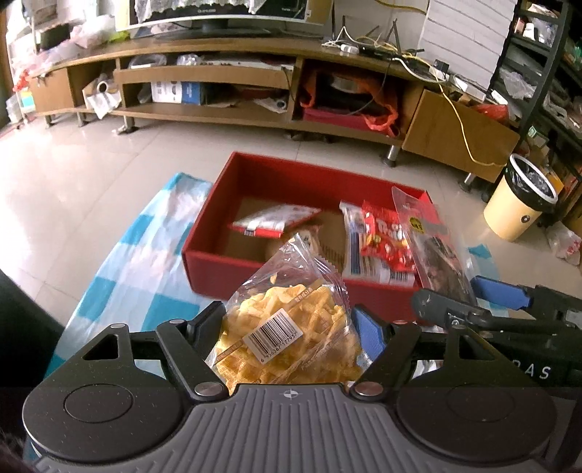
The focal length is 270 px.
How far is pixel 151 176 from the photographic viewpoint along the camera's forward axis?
2.619 feet

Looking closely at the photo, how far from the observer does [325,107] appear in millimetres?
833

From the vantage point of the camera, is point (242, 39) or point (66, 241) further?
point (242, 39)

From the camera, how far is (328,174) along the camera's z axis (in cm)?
35.7

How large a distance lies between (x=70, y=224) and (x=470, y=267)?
1012mm

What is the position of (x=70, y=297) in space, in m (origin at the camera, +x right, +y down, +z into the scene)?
(-0.551, 0.129, 0.501)

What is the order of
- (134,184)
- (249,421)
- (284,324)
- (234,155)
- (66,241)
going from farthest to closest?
1. (134,184)
2. (66,241)
3. (234,155)
4. (284,324)
5. (249,421)

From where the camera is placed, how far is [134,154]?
34.11 inches

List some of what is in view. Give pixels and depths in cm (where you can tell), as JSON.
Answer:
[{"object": "meat pouch", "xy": [436, 255], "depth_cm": 18.2}, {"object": "red box", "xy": [214, 269], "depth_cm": 23.5}, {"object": "clear waffle packet", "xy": [287, 324]}, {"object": "bench", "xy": [127, 276], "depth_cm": 27.6}, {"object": "red candy bag", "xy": [385, 240], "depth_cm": 31.1}]

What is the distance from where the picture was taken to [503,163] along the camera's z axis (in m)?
0.750

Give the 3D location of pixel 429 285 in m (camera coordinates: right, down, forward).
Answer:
(0.090, 0.026, 0.162)

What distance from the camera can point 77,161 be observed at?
83.2 centimetres

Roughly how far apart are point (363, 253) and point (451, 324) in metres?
0.174

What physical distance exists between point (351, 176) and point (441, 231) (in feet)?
0.593

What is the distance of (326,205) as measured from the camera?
0.390 meters

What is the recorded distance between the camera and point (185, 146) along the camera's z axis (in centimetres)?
91.6

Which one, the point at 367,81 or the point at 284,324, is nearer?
the point at 284,324

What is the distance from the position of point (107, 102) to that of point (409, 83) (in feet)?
3.978
